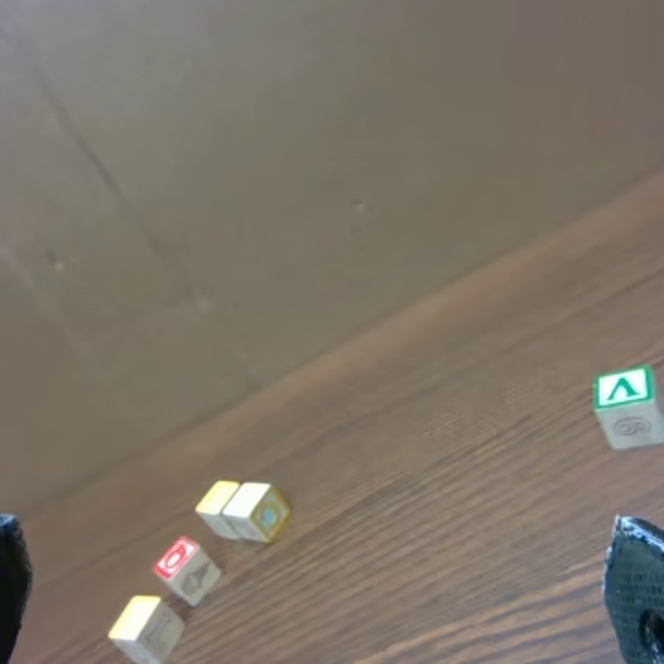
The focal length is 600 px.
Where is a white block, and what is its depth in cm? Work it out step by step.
Pixel: (211, 506)
Edges: (217, 482), (218, 534)
Apparent span = sqrt((218 - 217)**2 + (534 - 482)**2) = 52 px
Real span ~ 3.9 cm
Distance = focal length * real span / apparent span = 600 * 3.9 / 52 = 45.0 cm
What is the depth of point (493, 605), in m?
0.293
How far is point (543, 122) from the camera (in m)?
0.559
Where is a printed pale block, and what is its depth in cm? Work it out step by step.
Pixel: (255, 509)
Edges: (239, 534), (276, 490)
Apparent span = sqrt((276 - 239)**2 + (534 - 490)**2) = 57 px
Real span ~ 4.1 cm
Distance = focal length * real span / apparent span = 600 * 4.1 / 57 = 43.2 cm
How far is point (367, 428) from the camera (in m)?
0.482
